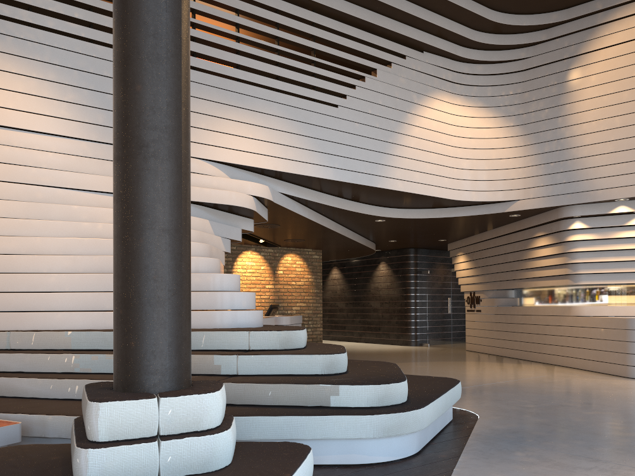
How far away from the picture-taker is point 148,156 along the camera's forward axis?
8.77ft

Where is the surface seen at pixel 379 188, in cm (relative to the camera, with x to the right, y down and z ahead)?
(94, -74, 859)

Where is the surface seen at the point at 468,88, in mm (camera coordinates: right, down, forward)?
(2565, -2518, 9857)

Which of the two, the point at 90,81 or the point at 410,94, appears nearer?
the point at 90,81

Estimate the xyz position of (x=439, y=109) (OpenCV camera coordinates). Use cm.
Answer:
(200, -209, 947)

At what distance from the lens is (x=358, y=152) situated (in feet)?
27.2

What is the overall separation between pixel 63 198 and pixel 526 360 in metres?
9.00

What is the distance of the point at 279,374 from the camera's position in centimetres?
436

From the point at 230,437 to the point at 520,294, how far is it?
1046 cm

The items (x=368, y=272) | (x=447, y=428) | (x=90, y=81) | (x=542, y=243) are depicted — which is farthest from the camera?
(x=368, y=272)

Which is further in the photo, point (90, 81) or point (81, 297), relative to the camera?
point (90, 81)

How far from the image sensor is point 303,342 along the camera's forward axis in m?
4.85

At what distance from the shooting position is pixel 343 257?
53.3 ft

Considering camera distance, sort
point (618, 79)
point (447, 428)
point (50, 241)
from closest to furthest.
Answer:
point (447, 428) < point (50, 241) < point (618, 79)

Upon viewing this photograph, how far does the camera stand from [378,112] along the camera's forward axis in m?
8.63

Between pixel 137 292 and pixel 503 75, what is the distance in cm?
883

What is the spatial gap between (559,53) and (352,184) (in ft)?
13.6

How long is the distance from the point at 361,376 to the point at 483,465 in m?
1.11

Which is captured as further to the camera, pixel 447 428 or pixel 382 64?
pixel 382 64

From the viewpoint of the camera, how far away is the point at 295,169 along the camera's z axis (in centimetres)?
758

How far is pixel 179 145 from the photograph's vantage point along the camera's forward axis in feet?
9.09

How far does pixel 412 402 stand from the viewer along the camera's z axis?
4.12 metres

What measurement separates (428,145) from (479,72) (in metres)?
1.74
